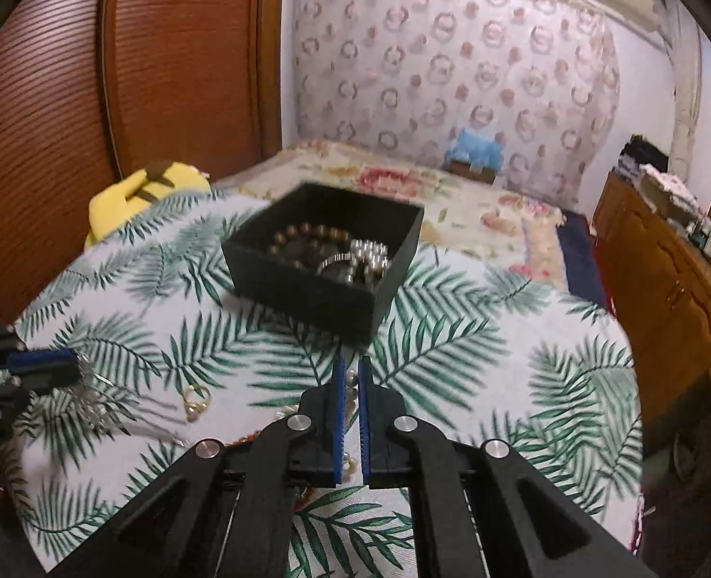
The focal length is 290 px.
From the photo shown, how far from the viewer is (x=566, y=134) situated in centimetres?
132.6

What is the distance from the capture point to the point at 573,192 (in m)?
1.518

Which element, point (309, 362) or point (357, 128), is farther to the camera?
point (357, 128)

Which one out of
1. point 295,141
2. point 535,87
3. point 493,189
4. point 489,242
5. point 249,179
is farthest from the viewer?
point 295,141

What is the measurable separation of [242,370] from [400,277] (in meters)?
0.144

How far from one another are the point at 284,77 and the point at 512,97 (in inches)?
64.26

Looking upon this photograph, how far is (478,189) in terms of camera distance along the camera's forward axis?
3.750 feet

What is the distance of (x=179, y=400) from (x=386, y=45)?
2152mm

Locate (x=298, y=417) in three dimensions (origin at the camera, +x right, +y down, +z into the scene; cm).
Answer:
(-1.6, 3.7, 7.8)

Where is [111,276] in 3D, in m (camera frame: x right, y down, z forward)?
(-0.287, -0.016, 0.256)

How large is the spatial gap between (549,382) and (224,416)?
9.39 inches

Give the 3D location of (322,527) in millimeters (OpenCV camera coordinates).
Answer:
(-17, 128, 119)

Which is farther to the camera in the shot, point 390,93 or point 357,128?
point 357,128

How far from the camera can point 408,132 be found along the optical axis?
1.811 meters

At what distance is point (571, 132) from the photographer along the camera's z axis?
1.295 metres

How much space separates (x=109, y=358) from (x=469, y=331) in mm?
307

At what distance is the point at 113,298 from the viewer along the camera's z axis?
0.761 ft

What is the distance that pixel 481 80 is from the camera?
1.396 m

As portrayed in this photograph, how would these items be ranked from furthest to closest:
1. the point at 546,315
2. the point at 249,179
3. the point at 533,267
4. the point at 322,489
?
1. the point at 249,179
2. the point at 533,267
3. the point at 546,315
4. the point at 322,489

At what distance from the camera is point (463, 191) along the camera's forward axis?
1.127m

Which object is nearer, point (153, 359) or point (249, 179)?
point (153, 359)

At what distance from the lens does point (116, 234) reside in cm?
32.2

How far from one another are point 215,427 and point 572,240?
1.231 m
